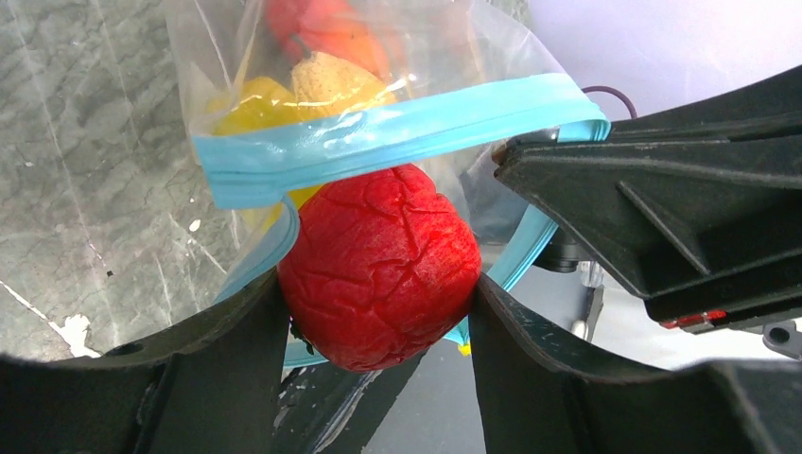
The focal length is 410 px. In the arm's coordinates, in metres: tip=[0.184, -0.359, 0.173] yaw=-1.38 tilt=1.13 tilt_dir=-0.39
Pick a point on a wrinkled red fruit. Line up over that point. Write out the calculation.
Wrinkled red fruit: pixel (379, 269)
Going straight down, the gripper lands at: (198, 250)
Gap right in the image ~ -0.026 m (as if seen from straight overhead; perspective puts the point's pixel right of the landing spot)
Gap up in the image ~ 0.008 m (as if seen from straight overhead; perspective puts the point's pixel below the landing spot)
Image right, in the arm's axes = (cos(yaw), sin(yaw)) = (cos(-1.38), sin(-1.38)) = (0.190, -0.982)
Image up, in the arm's axes = (-sin(yaw), cos(yaw)) = (0.982, 0.190)
Move = gap right * image right + gap up * image up = -0.026 * (0.190, -0.982) + 0.008 * (0.982, 0.190) = (0.003, 0.027) m
Goal = tip + move = (0.184, -0.359) + (0.003, 0.027) = (0.187, -0.332) m
Length of the move = sqrt(0.003**2 + 0.027**2) = 0.027 m
Already lined up (within 0.02 m)? 0.027 >= 0.02, so no
